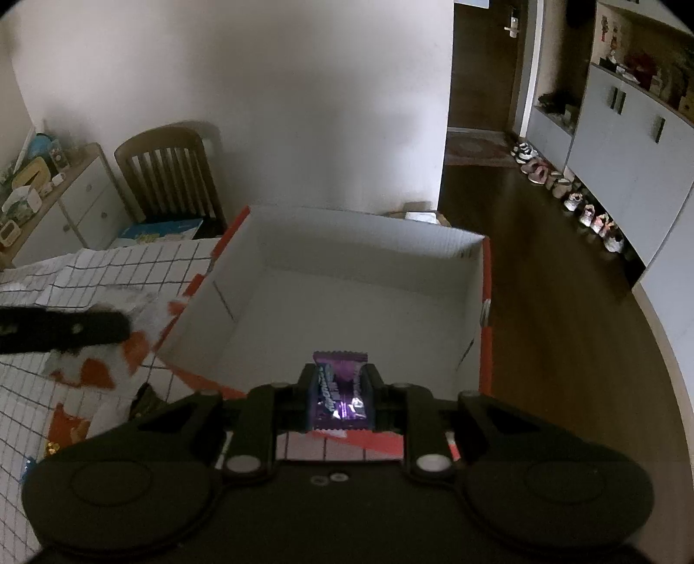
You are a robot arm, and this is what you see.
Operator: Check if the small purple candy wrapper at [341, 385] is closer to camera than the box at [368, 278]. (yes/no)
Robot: yes
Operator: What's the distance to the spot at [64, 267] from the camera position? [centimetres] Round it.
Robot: roughly 48 centimetres
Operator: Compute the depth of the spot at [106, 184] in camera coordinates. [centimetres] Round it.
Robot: roughly 96 centimetres
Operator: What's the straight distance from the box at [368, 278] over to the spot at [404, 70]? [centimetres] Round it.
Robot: roughly 78 centimetres
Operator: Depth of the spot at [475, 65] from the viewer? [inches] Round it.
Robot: roughly 75 inches
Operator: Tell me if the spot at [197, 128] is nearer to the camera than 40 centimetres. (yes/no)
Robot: no
